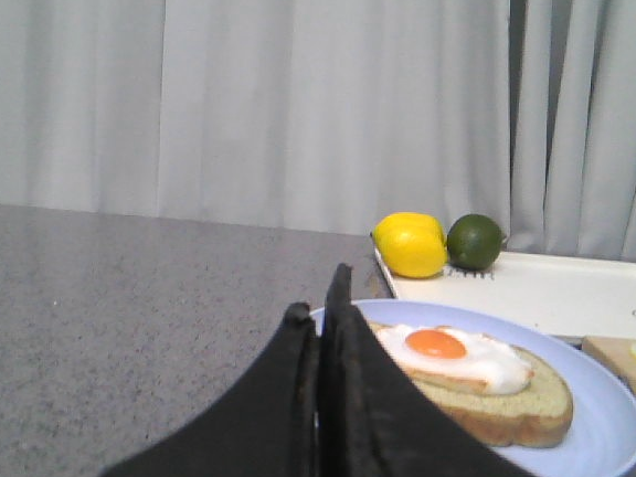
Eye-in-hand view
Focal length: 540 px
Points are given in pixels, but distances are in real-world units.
point (148, 35) → point (532, 428) length	666 millimeters.
point (463, 130) z distance from camera	773 millimeters.
estimated depth of point (474, 112)	762 millimeters.
Euclidean point (474, 112)–point (463, 130)	30 millimeters.
